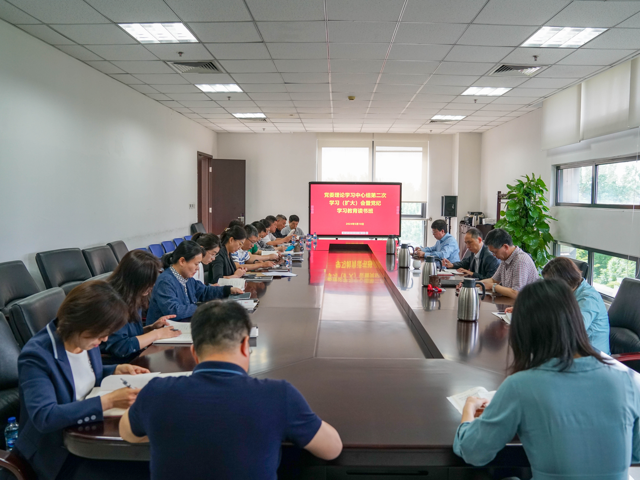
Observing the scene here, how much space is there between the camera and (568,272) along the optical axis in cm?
219

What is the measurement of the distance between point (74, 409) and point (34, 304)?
1020 mm

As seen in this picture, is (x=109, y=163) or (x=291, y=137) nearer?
(x=109, y=163)

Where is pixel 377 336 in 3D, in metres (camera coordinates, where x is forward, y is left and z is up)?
(2.43, -0.32, -0.54)

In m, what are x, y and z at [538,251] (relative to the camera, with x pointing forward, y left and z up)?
(6.19, -3.12, -0.16)

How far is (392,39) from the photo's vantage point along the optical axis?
13.1ft

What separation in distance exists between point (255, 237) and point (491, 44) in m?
3.01

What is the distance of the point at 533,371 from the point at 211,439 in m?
0.79

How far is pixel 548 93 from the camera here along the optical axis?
19.4ft

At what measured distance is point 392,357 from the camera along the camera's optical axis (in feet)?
6.92

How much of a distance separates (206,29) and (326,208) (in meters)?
3.97

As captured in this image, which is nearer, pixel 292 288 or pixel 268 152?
pixel 292 288

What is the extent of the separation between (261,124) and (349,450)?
27.5ft

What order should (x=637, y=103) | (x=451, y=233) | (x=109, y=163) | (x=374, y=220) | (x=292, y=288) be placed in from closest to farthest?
(x=292, y=288), (x=637, y=103), (x=109, y=163), (x=374, y=220), (x=451, y=233)

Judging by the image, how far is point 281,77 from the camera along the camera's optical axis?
5350 mm

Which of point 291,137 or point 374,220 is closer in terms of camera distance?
point 374,220

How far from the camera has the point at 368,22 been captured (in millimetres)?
3608

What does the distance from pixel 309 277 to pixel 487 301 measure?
1650 millimetres

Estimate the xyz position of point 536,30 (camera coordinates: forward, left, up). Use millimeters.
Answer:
(3723, -1858, 1800)

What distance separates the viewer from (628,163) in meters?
4.92

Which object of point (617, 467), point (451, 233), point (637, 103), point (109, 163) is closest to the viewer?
point (617, 467)

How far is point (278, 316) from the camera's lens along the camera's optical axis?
8.69 ft

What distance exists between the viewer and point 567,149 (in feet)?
20.1
